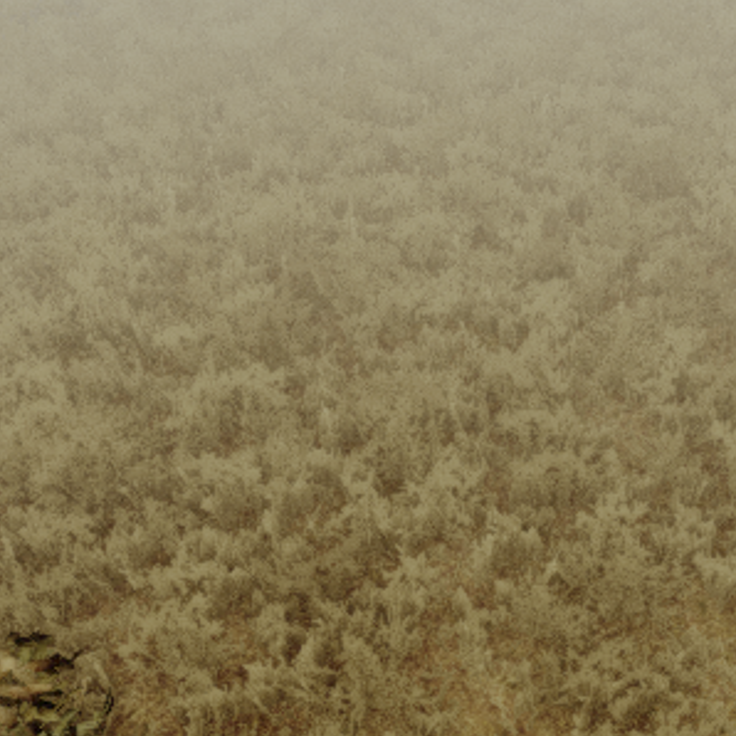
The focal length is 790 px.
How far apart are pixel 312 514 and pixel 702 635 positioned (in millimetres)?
2743

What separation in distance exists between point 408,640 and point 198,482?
203 centimetres

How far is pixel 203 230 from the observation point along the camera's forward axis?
28.1 feet

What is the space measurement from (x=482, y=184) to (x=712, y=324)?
293 cm

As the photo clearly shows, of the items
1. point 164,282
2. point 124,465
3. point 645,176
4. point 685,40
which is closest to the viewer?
point 124,465

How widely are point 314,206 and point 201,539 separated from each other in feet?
14.9

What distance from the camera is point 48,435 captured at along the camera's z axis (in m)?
5.95

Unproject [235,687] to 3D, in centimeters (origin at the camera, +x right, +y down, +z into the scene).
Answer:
(-76, 186, 441)

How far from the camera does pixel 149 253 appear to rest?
28.0ft

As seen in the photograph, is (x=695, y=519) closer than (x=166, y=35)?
Yes

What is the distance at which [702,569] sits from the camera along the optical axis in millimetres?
4720

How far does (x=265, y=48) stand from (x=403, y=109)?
9.29 feet

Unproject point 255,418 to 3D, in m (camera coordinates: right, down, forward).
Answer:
(-0.86, 0.43, 6.23)

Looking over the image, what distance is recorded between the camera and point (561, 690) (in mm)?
4051

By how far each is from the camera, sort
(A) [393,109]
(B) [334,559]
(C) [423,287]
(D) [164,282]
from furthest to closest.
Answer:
(A) [393,109], (D) [164,282], (C) [423,287], (B) [334,559]

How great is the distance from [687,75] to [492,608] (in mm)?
7755

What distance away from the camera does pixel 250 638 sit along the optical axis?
4906mm

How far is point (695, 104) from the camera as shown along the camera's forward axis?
939cm

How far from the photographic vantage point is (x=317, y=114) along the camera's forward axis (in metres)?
10.0

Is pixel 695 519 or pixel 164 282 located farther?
pixel 164 282

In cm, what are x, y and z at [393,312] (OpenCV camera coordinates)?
(26, -46, 728)

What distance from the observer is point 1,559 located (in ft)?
18.7

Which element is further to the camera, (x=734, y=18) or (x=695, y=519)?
(x=734, y=18)
